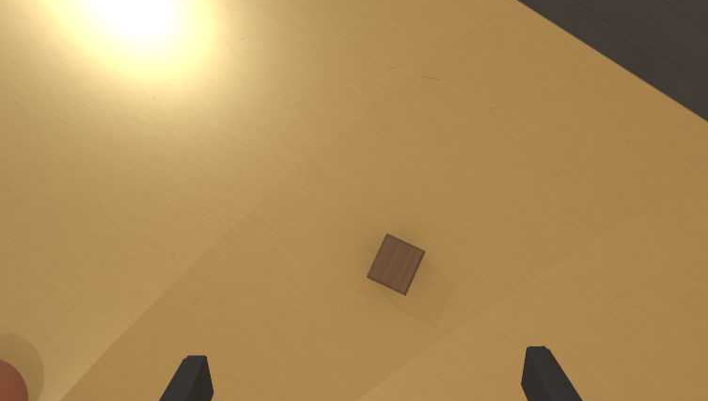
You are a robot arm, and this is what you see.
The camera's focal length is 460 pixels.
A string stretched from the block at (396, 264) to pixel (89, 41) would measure 23.0 centimeters.
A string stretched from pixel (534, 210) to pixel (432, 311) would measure 8.2 centimeters.
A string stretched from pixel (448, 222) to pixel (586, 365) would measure 10.9 centimeters.
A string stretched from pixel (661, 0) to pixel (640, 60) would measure 8.9 centimeters.
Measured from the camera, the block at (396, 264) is 23.9 centimeters away.
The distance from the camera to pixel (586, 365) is 24.9 centimeters.
